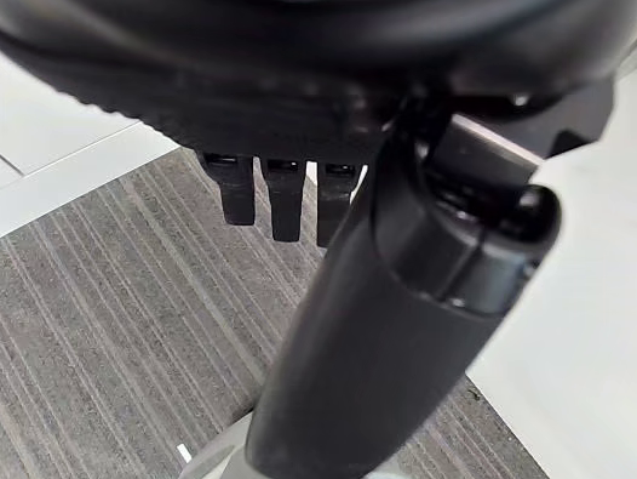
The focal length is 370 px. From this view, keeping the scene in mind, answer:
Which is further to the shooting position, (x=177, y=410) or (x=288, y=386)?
(x=177, y=410)

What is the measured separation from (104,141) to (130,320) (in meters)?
0.297

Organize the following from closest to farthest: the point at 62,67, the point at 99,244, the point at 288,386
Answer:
the point at 62,67
the point at 288,386
the point at 99,244

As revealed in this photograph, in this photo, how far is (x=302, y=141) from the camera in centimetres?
7.8

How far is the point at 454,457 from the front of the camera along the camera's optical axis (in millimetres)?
519

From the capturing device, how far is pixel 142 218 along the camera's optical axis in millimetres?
655

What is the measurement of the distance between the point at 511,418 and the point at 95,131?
2.578 feet

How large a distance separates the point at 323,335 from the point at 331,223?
6.9 centimetres

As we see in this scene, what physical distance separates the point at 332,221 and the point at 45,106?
572 mm

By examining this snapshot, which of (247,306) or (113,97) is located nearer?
(113,97)

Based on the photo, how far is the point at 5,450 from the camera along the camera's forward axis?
0.532 metres

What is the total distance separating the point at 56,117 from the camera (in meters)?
0.555

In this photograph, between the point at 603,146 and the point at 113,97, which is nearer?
the point at 113,97

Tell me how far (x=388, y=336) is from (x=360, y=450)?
0.120 ft

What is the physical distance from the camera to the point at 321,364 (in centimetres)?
7.1

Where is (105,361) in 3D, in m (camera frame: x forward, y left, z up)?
(0.580, 0.319, -0.185)

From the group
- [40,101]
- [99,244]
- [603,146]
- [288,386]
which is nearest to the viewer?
[288,386]

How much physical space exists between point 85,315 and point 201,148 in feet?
2.056

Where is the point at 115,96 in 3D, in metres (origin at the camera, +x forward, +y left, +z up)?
(0.066, 0.034, 0.024)

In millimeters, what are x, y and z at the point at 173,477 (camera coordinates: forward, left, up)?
(536, 204, -337)

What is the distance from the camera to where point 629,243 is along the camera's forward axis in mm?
236

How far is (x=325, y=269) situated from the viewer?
0.224 feet

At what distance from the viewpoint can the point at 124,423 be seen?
554 millimetres
